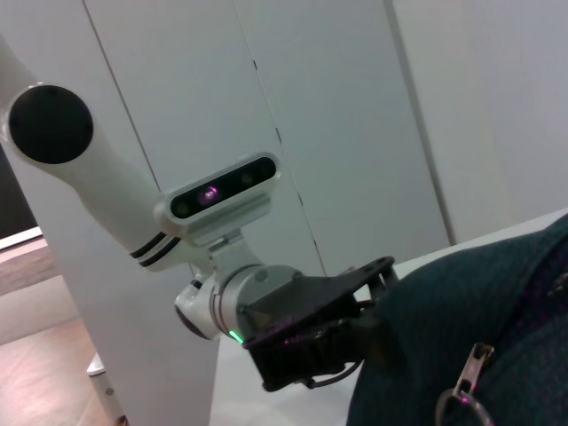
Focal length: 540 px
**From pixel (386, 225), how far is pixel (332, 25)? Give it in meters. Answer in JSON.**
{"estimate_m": 0.55}

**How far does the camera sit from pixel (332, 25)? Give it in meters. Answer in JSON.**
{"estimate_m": 1.34}

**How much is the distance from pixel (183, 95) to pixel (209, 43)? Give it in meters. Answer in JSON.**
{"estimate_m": 0.15}

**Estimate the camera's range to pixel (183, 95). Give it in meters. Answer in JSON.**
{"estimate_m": 1.40}

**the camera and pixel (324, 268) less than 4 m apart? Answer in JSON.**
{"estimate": true}

